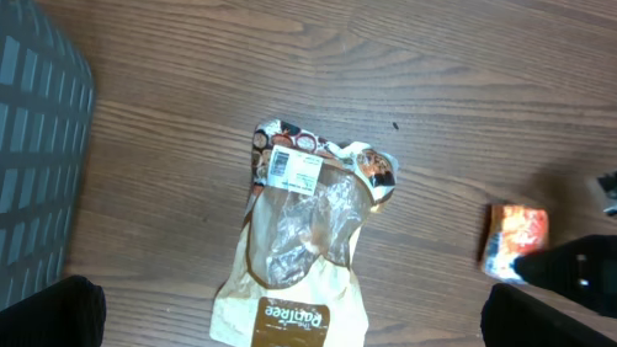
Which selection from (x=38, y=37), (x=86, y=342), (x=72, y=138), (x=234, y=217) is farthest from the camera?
(x=234, y=217)

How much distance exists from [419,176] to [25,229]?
1.155 feet

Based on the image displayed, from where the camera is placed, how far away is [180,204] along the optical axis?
1.289 ft

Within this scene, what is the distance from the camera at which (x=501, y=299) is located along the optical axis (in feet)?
0.303

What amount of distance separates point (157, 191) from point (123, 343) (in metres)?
0.154

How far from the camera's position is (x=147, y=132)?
0.387 metres

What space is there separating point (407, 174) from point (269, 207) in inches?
5.92

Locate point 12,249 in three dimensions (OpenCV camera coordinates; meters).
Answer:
(-0.194, 0.050, 0.253)

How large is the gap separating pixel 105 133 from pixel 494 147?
403 mm

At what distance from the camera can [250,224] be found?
392 millimetres

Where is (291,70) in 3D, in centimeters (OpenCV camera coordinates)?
(-1.8, -10.5, 40.5)

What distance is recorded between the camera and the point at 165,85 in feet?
1.272

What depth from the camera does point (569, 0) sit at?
44.7 cm

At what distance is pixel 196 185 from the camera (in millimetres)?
395

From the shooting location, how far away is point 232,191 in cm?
40.0

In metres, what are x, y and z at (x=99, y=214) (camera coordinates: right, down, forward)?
(-0.205, 0.040, 0.382)

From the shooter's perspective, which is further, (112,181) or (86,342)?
(112,181)

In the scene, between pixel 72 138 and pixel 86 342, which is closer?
pixel 86 342

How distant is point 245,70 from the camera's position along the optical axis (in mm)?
398

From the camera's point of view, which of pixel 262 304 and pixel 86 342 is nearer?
pixel 86 342

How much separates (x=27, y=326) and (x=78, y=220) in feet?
1.165

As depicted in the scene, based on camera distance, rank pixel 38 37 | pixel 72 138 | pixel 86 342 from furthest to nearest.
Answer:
pixel 72 138 > pixel 38 37 > pixel 86 342

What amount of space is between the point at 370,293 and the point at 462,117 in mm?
210
